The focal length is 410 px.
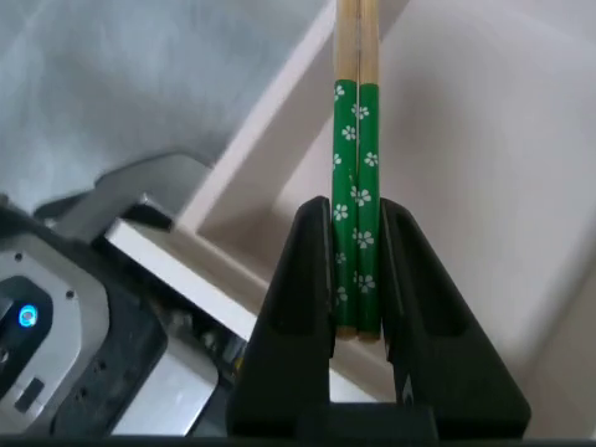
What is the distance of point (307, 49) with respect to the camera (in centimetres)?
34.6

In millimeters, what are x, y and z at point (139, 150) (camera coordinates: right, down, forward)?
(-329, -151, 866)

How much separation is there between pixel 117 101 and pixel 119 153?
11.8cm

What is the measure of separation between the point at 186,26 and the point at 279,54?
22.1 cm

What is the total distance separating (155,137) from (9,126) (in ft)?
1.171

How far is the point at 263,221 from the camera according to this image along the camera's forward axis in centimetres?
43.6

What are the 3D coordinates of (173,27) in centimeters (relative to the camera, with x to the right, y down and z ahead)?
(-26.9, -42.4, 89.3)

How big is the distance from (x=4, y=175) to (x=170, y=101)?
0.418m

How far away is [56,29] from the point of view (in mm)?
950

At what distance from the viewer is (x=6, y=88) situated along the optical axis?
0.951 m

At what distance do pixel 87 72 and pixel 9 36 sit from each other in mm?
209

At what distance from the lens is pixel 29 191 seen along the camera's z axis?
91.6 centimetres

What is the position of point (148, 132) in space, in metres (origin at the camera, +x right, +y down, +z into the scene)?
(-0.312, -0.191, 0.867)

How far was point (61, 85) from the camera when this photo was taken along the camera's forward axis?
0.926 meters

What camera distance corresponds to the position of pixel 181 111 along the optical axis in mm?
861

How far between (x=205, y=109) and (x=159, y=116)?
0.101 metres

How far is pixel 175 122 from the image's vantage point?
33.81 inches

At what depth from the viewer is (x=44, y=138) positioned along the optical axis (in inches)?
36.13
